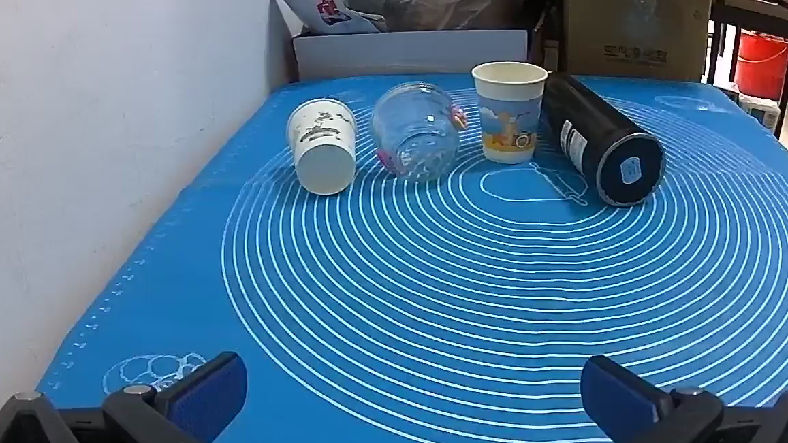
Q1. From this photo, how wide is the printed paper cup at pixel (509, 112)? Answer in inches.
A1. around 2.2 in

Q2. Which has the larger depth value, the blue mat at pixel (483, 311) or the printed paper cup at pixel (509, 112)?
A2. the printed paper cup

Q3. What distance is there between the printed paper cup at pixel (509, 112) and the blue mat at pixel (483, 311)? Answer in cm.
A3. around 20.7 cm

